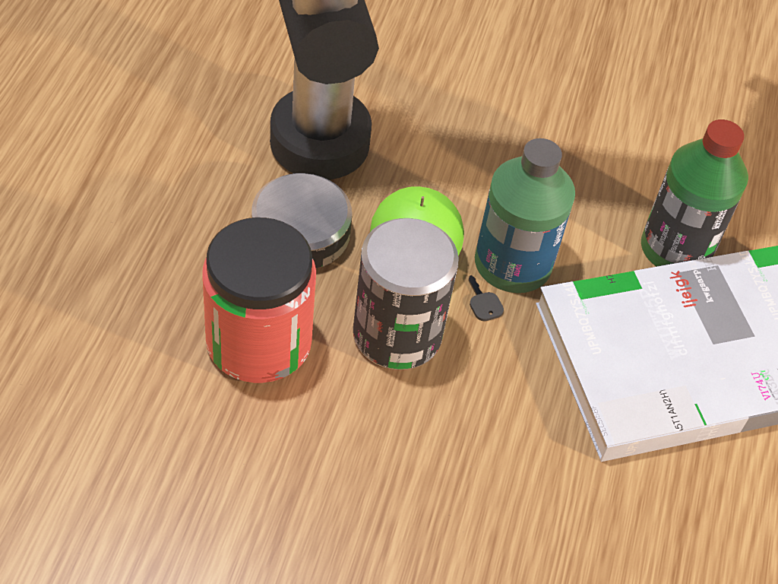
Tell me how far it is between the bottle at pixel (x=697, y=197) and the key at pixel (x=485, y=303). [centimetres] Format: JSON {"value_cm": 19.4}
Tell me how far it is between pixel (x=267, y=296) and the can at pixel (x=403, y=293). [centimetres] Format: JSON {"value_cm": 10.1}
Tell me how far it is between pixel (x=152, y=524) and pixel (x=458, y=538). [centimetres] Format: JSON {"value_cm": 22.6}
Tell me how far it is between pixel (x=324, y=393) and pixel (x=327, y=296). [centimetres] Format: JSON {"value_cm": 9.5}
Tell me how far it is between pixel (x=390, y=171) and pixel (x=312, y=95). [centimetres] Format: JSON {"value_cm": 11.5}
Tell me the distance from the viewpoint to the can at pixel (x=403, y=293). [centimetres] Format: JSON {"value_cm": 94.8}
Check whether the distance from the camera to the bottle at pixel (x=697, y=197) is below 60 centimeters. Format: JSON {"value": false}
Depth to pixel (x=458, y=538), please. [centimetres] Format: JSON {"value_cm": 95.1}
